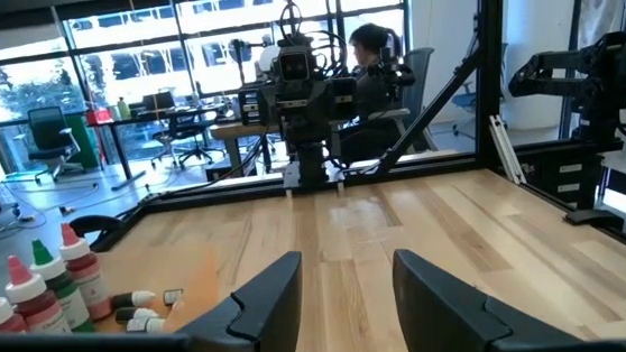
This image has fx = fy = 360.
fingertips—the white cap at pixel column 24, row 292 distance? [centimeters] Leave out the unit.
34.7
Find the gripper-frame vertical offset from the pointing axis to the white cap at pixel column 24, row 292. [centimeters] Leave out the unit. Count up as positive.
-12.6
